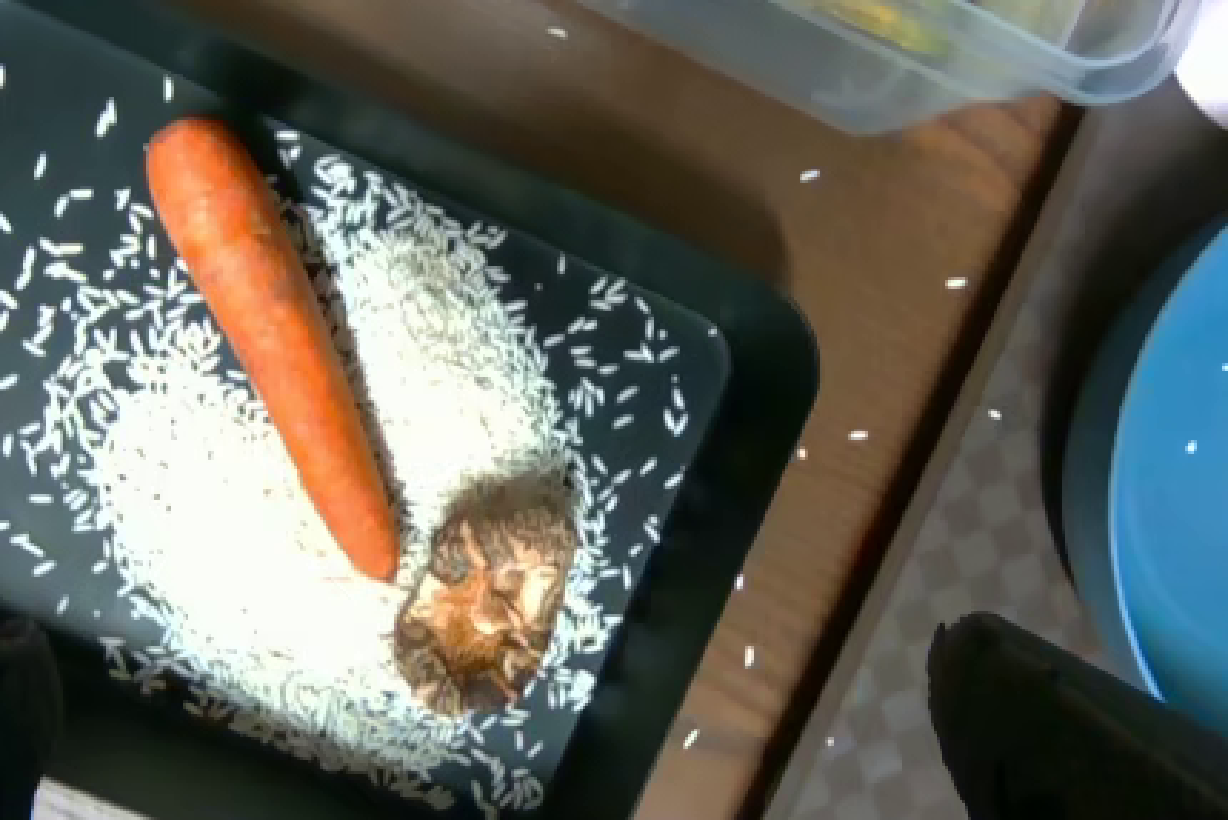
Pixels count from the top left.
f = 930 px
Is less or more of the carrot found on the photo's right half than on its left half?
less
To centre the carrot by extending the frame, which side should I extend, left or right?
left
